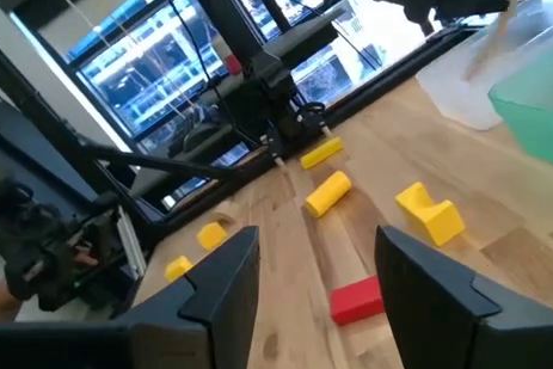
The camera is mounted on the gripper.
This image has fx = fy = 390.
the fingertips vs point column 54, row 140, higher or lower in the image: Lower.
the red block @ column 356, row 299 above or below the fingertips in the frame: Below.
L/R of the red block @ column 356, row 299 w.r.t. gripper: Right.
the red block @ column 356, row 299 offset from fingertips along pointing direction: 0.170 metres.
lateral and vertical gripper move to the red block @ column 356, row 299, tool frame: Right: 0.047 metres and down: 0.153 metres.
